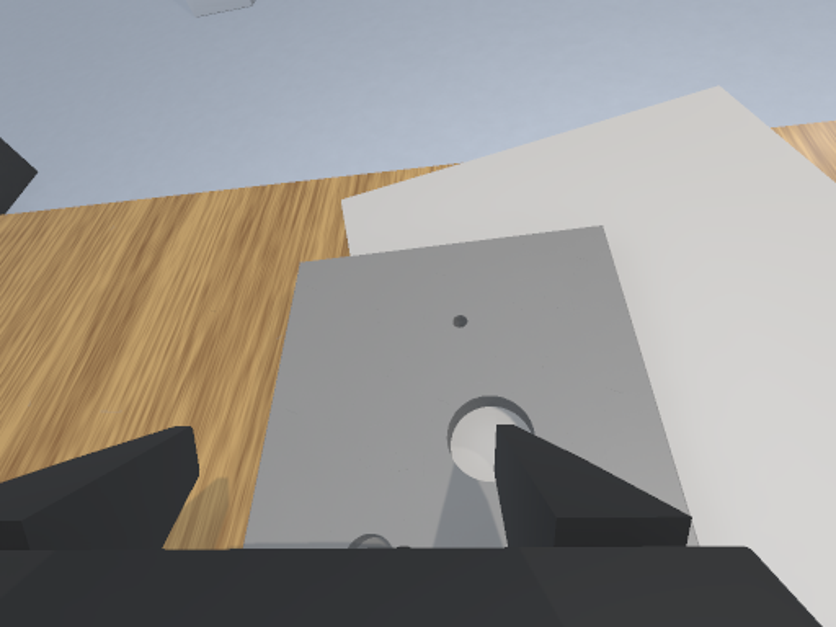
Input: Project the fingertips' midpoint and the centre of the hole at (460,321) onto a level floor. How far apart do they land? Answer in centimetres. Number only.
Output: 6.8
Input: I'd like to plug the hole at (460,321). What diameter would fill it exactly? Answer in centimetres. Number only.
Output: 0.6
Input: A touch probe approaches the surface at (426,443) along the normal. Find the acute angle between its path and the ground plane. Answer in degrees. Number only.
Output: 90
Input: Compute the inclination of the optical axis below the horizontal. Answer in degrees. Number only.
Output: 55
